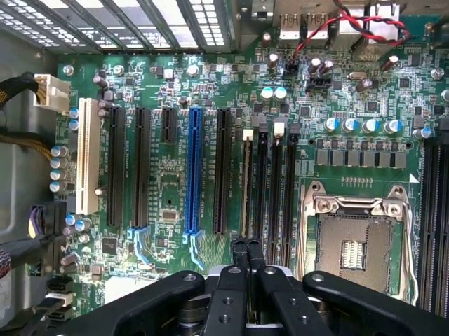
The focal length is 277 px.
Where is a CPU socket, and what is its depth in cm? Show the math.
Pixel: (359, 241)
Edge pixels: (300, 237), (410, 243)
Size in the image = √((410 - 300)² + (243 - 237)²) = 110 px
Actual size ≈ 7.4 cm
Distance from the camera = focal length · actual size / size in the image = 277 · 7.4 / 110 = 18.6 cm
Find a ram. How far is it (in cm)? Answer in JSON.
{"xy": [247, 184], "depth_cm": 19.8}
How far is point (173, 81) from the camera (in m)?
0.208
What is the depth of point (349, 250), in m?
0.194
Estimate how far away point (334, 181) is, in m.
0.196
